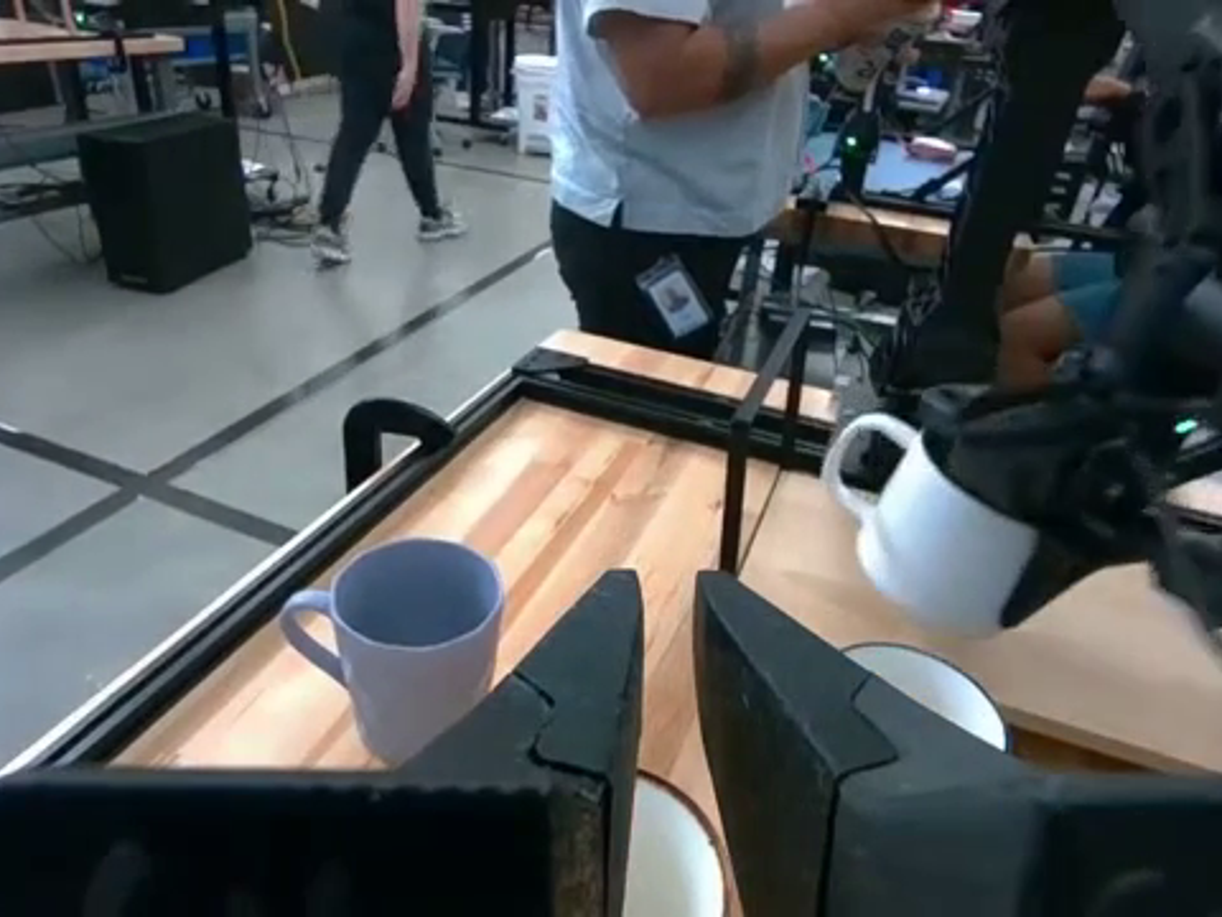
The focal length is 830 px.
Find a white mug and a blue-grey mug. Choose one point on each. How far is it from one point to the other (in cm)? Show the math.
White mug: at (943, 551), depth ≈ 40.5 cm
Blue-grey mug: at (411, 602), depth ≈ 46.4 cm
Offset in the image plane ≈ 27.8 cm
Depth offset = 46.4 - 40.5 = 5.9 cm
Total distance = √(offset in the image plane² + depth offset²) = √(27.8² + 5.9²) = 28.4 cm
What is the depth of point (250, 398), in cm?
258.5
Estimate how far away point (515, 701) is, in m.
0.070
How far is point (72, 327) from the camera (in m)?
2.903
